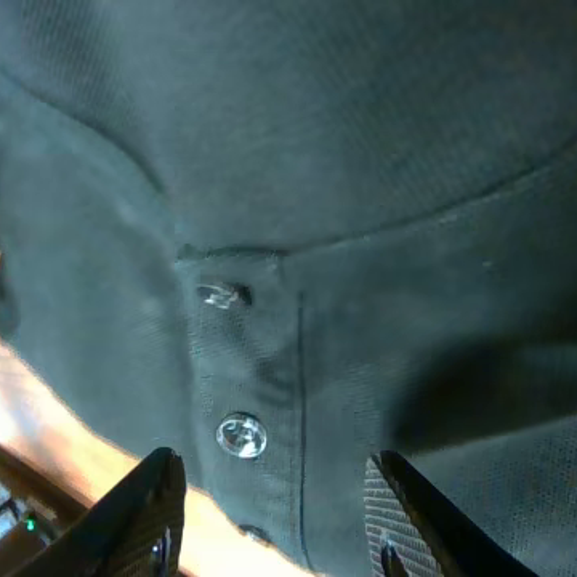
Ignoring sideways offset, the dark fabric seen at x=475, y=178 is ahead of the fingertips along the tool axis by 0.015 meters.
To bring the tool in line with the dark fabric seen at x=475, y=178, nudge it right.
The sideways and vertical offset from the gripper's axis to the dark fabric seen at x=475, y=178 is 0.034 meters right and 0.051 meters up.
